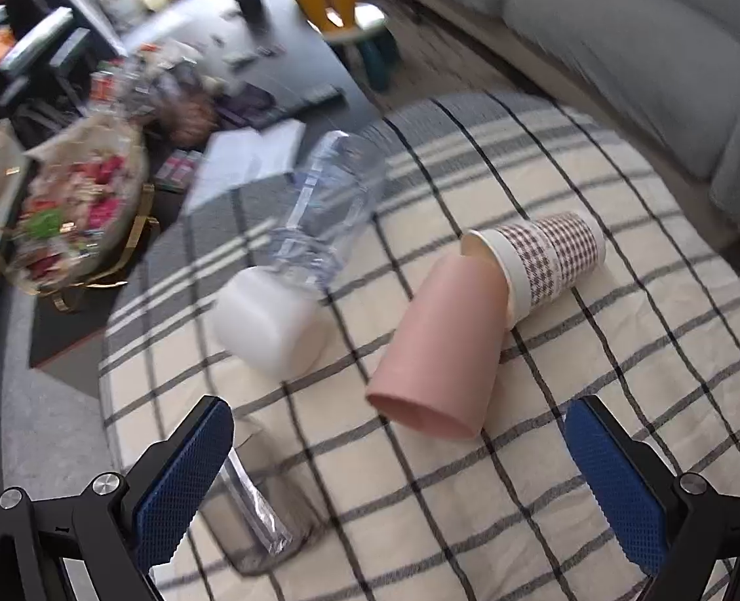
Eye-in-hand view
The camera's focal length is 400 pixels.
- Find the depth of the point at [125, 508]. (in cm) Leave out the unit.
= 6.3
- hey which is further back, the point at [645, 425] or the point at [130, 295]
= point at [130, 295]
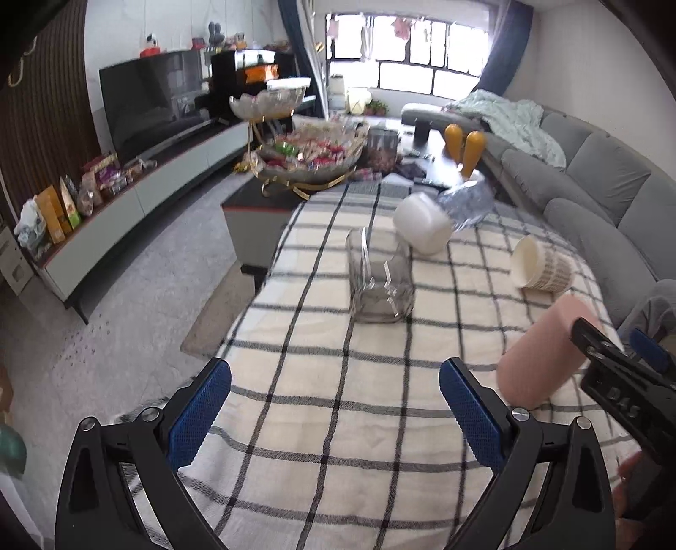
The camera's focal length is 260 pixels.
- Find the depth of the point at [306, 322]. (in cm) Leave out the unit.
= 27.9
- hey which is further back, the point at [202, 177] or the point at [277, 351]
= point at [202, 177]
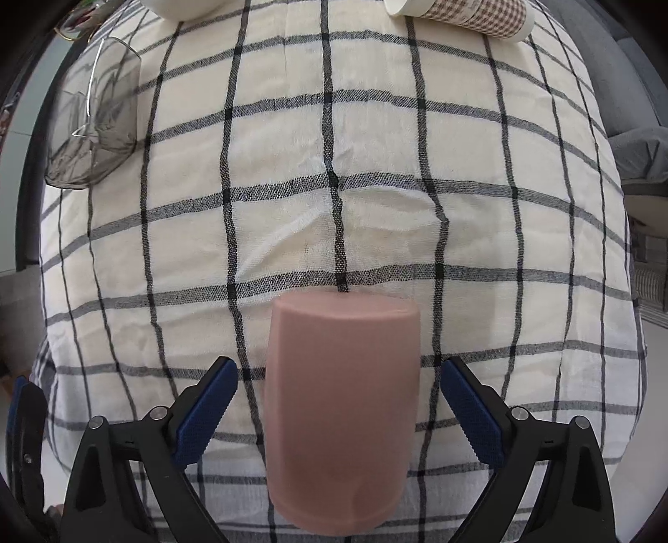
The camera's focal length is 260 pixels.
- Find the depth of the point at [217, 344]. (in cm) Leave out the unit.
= 14.0
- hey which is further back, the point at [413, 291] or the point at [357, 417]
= point at [413, 291]
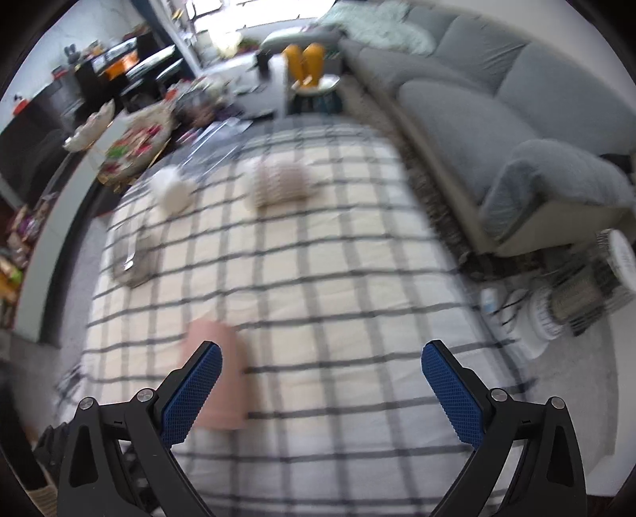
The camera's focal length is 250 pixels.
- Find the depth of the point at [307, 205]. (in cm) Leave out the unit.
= 35.2
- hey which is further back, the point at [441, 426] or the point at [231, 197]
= point at [231, 197]
